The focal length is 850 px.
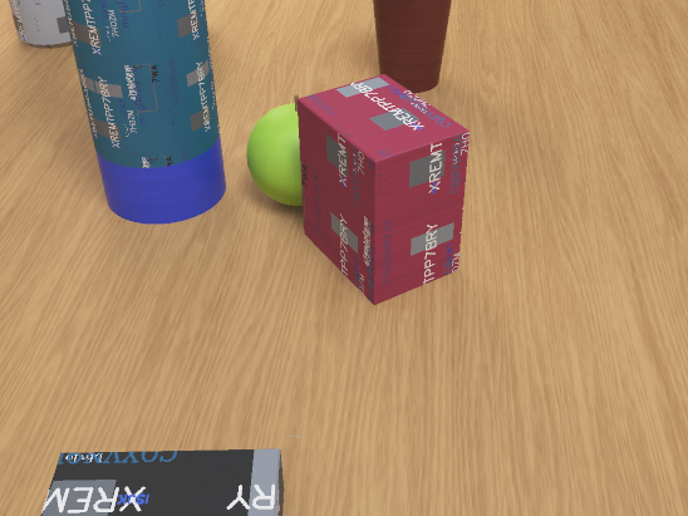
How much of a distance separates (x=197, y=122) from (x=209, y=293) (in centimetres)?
10.2

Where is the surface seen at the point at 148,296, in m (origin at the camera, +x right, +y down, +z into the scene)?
(-0.106, 0.021, 0.459)

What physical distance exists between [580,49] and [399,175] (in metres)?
0.367

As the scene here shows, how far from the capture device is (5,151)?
586mm

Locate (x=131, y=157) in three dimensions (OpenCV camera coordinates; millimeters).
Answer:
(-122, -58, 486)

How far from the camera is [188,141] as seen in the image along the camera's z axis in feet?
1.604

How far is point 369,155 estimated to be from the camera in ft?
1.311

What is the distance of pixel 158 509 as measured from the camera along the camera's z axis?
12.55 inches

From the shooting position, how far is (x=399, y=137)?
16.23 inches

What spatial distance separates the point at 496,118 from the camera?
24.09 inches

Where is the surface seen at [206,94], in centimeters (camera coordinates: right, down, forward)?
(-7.9, -9.5, 48.8)

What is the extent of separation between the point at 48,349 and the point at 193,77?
16.7 cm

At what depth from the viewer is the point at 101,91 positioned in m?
0.464

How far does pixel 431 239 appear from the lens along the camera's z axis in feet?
1.462

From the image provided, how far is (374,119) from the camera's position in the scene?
427 mm
